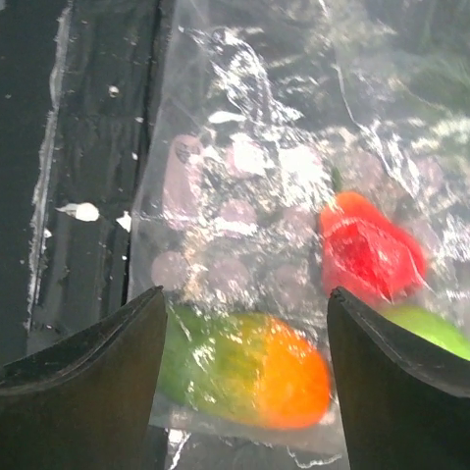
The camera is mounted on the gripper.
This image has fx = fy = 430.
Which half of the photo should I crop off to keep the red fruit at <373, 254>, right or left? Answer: left
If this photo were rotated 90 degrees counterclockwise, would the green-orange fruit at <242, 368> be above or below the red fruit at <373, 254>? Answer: below
